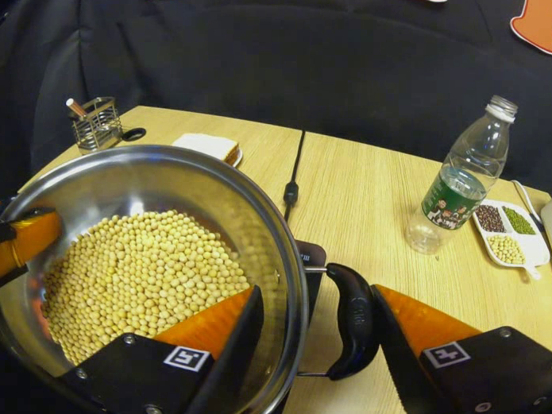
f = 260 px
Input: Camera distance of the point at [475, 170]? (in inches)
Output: 6.6 in.
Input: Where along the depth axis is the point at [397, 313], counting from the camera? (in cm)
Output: 9.3 cm.
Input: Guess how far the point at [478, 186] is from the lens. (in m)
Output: 0.172 m.
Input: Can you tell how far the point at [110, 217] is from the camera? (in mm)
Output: 207 mm.
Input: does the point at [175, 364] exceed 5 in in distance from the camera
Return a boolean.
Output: False
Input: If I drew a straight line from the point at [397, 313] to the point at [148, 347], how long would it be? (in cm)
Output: 9.7 cm.
